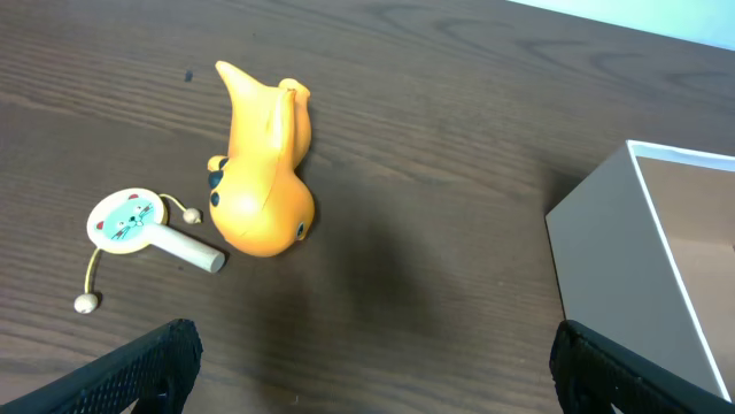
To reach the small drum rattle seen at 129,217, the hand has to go left.
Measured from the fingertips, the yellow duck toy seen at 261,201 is fifteen centimetres away.
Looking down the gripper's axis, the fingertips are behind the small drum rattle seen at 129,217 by sixteen centimetres.
